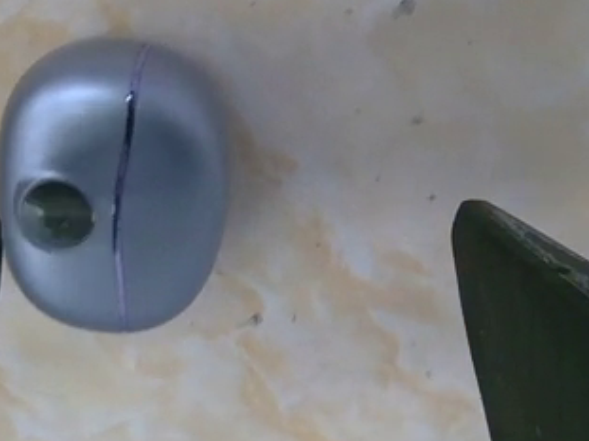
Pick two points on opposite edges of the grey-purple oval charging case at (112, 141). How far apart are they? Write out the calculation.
Physical size ≈ 6.0 cm
Endpoints: (112, 38), (112, 330)
Size in the image = 330 - 38 = 292 px
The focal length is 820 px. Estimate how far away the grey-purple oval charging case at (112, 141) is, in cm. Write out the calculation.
Distance = focal length × physical size / size in the image = 820 × 6.0 / 292 = 16.8 cm
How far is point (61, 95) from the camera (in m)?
0.158
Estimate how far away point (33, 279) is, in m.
0.167
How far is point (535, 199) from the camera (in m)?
0.188
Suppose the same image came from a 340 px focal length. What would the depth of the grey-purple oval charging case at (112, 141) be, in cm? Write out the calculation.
Distance = focal length × physical size / size in the image = 340 × 6.0 / 292 = 7.0 cm
